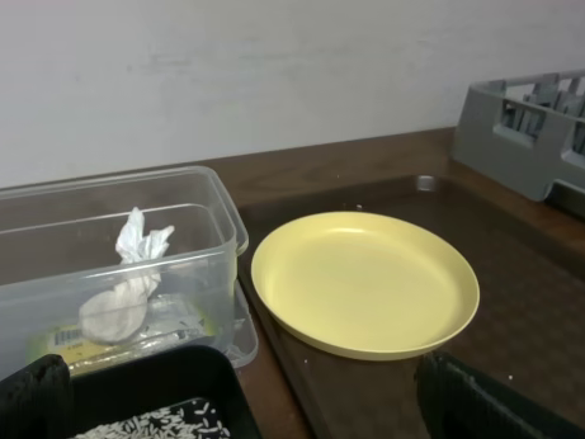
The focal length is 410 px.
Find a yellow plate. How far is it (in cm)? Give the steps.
Location: (367, 286)
Endpoints: (253, 264), (476, 308)
Apparent span = sqrt((476 - 253)**2 + (308 - 264)**2) = 227 px
Real span ~ 17.9 cm
Distance from the camera = focal length * real span / apparent span = 410 * 17.9 / 227 = 32.3 cm
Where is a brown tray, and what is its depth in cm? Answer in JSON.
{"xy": [552, 338], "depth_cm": 30.5}
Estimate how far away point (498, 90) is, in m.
0.556
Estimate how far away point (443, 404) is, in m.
0.080
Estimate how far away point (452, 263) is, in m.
0.357
